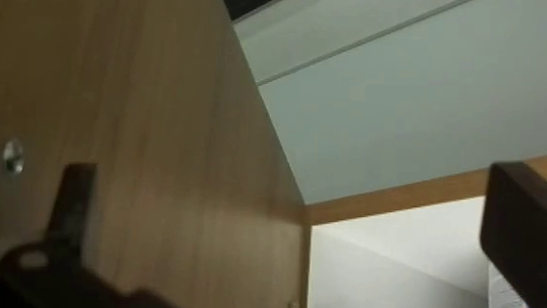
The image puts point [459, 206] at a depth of 48.1 cm.
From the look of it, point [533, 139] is 88.3 cm from the camera.
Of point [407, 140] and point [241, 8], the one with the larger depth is point [241, 8].
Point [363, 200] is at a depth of 54.2 cm.
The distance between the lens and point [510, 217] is 15.9 cm.
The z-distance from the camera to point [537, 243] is 14.9 cm.
